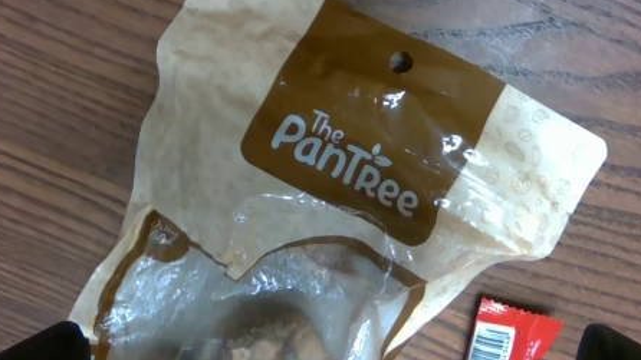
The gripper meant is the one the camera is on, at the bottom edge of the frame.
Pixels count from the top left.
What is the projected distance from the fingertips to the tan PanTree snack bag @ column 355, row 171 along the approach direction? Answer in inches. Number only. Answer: 2.7
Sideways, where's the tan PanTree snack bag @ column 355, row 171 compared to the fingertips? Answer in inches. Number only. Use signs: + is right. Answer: 0.4
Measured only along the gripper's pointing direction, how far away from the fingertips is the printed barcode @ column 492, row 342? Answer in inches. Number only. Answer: 2.8
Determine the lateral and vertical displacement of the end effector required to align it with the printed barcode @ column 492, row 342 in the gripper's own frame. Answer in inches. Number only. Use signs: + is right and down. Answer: [2.7, 2.7]
